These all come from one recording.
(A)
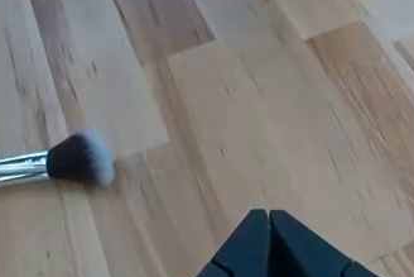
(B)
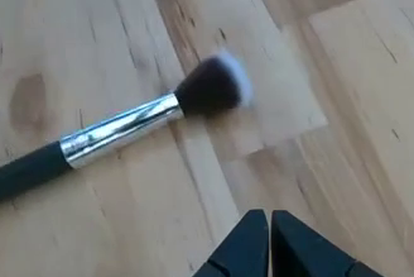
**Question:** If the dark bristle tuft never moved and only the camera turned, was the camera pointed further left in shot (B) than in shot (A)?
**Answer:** Yes.

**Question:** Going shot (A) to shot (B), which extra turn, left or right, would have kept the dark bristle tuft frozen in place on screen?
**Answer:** Right.

